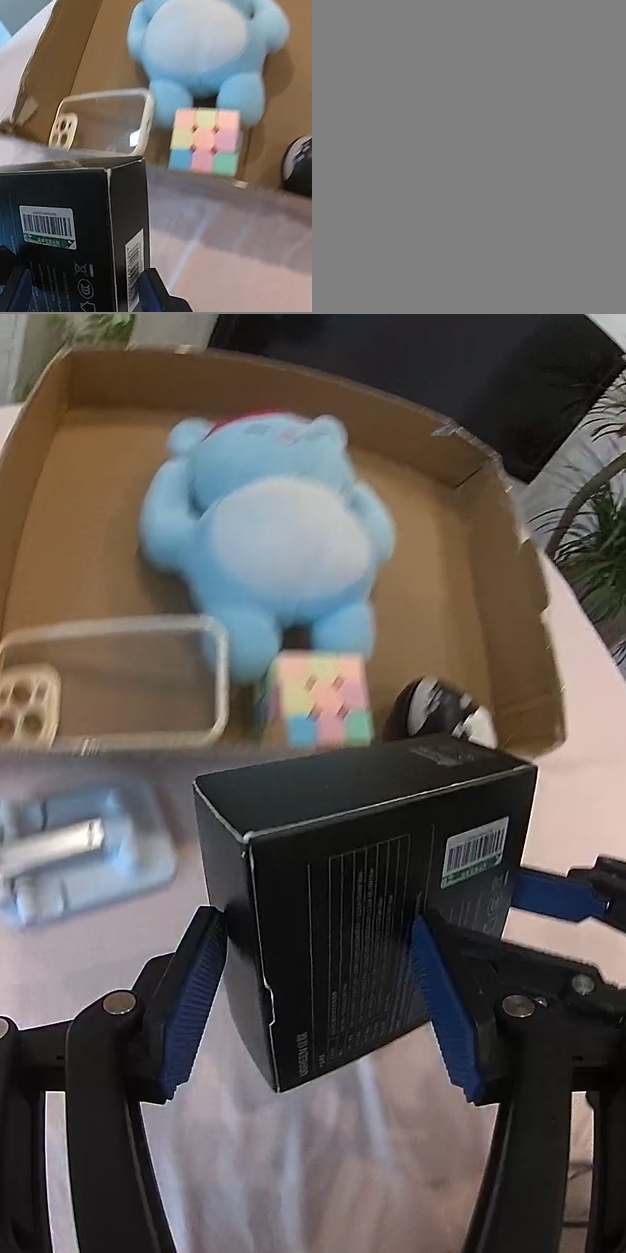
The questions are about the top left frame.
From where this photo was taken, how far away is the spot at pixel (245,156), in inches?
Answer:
10.2 in
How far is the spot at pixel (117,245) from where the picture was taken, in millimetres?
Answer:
97 mm
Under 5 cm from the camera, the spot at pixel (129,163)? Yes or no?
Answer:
no
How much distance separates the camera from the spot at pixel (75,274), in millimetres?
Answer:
100 mm
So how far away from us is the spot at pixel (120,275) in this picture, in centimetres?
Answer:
9.9 cm
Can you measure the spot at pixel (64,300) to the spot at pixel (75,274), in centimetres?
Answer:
1.7 cm
